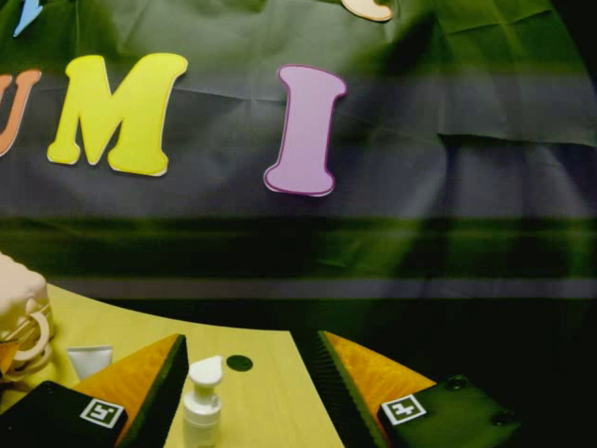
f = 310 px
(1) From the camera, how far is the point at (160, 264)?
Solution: I'd say 67.6 cm.
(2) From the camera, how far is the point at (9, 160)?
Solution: I'd say 58.0 cm.
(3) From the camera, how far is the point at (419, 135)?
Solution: I'd say 81.5 cm.
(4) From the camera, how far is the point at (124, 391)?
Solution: I'd say 7.9 cm.
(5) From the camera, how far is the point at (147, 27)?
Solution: I'd say 57.2 cm.
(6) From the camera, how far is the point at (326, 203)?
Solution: I'd say 73.0 cm.
